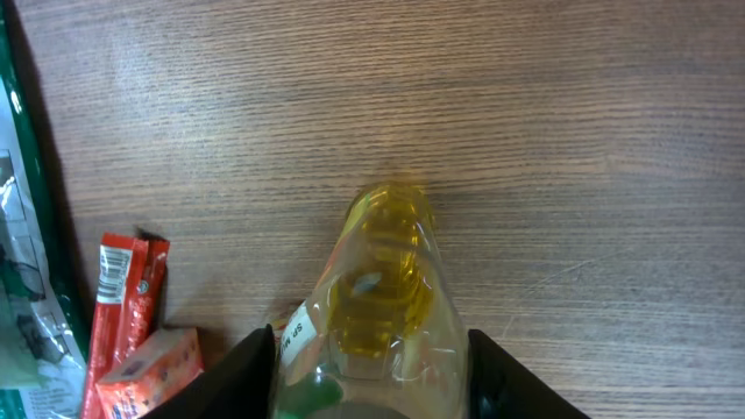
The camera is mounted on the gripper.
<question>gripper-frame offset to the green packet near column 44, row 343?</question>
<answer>Left 19.6 cm, down 9.7 cm, forward 9.8 cm.</answer>
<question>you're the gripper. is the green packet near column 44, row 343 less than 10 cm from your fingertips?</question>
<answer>Nope.</answer>
